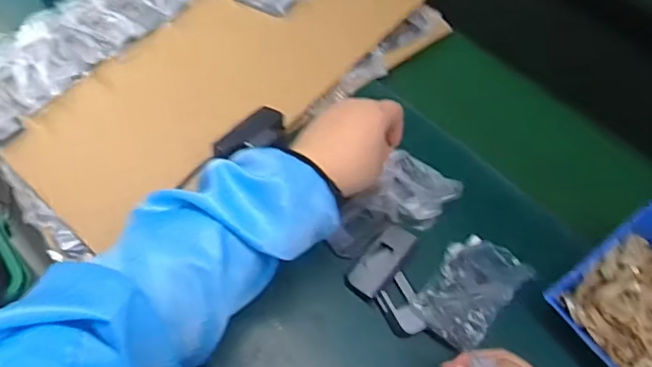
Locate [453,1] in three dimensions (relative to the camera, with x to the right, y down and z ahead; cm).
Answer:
(20.6, -30.2, 90.1)

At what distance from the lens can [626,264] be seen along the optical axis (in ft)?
1.612

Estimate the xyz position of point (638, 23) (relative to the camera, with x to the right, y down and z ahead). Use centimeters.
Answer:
(37.1, -19.6, 68.6)

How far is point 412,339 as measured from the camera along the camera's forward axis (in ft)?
1.593

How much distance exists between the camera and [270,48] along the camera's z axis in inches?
24.02

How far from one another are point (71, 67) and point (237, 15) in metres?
0.200

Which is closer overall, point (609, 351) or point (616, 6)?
point (609, 351)

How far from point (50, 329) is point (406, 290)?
308mm

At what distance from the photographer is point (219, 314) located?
0.394 m

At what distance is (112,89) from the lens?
571 millimetres

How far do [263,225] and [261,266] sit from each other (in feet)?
0.114

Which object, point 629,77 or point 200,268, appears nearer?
point 200,268

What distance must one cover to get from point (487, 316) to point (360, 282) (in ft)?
0.362

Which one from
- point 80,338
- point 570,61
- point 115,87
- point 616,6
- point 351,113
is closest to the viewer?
point 80,338

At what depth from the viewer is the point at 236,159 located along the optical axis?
42.0 cm

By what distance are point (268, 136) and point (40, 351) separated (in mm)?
230

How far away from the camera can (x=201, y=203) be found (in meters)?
0.395

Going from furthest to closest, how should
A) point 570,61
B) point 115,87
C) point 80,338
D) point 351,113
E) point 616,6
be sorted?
1. point 570,61
2. point 616,6
3. point 115,87
4. point 351,113
5. point 80,338

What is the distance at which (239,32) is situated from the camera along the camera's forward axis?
0.614 metres

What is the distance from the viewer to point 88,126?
55.1 centimetres

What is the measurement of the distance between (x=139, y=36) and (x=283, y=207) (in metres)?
0.325

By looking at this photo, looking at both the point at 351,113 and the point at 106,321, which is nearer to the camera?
the point at 106,321

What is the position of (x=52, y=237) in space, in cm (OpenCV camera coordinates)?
(-26.4, 5.2, 49.1)
